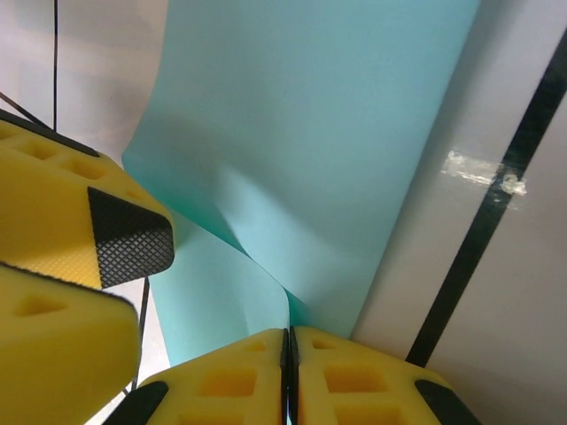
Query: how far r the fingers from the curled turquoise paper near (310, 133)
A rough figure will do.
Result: About 0.06 m
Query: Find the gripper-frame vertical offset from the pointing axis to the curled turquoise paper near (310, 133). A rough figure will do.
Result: Up 0.05 m
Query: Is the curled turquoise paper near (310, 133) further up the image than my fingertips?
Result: Yes
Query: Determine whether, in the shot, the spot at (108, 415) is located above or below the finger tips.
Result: Below
